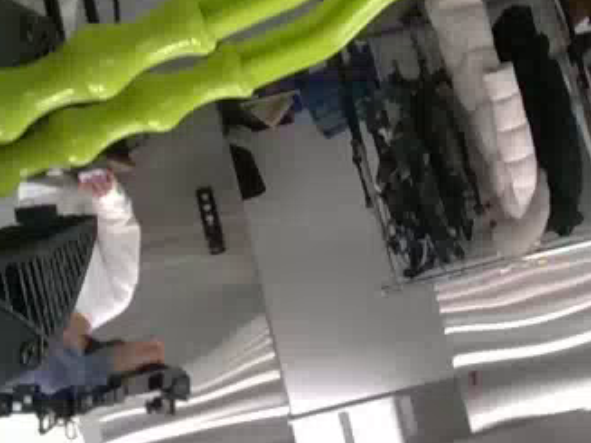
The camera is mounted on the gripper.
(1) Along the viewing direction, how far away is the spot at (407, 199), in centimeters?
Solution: 320.6
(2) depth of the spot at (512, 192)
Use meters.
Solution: 3.128
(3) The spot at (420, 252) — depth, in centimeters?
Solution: 319.1
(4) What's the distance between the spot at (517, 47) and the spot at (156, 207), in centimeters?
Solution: 203.1
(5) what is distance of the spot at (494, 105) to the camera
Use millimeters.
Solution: 3016
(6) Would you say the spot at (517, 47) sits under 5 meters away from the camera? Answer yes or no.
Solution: yes
